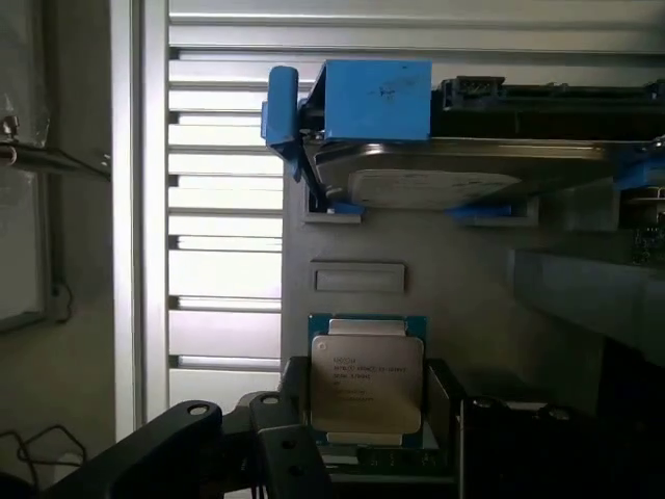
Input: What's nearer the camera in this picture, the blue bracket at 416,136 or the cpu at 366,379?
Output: The blue bracket is nearer the lens.
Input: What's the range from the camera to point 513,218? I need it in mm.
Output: Depth: 221 mm.
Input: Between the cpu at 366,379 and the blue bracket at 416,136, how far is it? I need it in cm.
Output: Estimated: 8.3 cm.
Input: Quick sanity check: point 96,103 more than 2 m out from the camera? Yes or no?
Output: No.
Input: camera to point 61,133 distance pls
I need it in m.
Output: It's 1.080 m away.
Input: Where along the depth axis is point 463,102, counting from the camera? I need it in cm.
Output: Looks like 10.5 cm.
